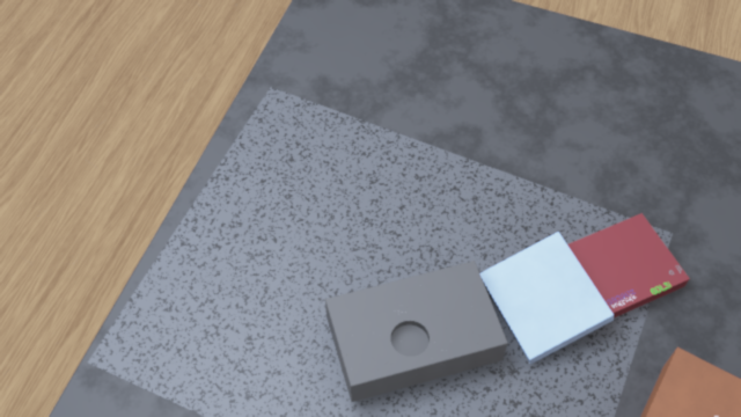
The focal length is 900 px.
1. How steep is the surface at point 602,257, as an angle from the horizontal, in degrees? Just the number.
0
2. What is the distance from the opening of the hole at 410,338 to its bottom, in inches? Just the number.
0.3
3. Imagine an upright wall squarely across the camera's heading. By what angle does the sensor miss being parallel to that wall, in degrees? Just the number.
58
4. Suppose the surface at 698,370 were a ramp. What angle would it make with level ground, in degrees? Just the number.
0
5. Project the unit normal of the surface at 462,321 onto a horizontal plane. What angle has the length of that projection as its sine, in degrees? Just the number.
0
